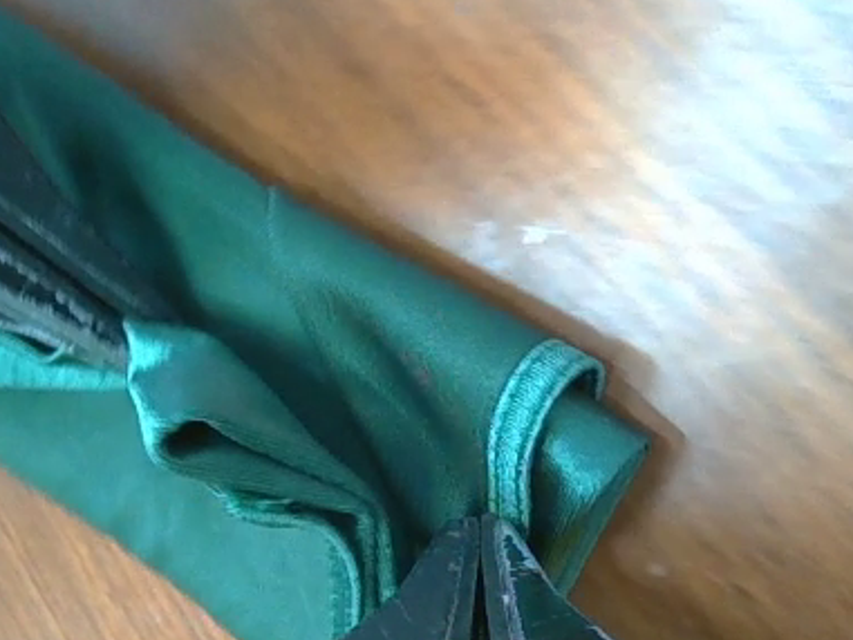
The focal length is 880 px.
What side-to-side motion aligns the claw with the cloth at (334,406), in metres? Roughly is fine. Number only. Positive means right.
-0.03
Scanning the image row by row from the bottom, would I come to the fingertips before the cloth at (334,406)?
yes
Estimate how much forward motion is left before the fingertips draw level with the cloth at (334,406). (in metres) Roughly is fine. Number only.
0.03
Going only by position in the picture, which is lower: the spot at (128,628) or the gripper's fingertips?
the spot at (128,628)
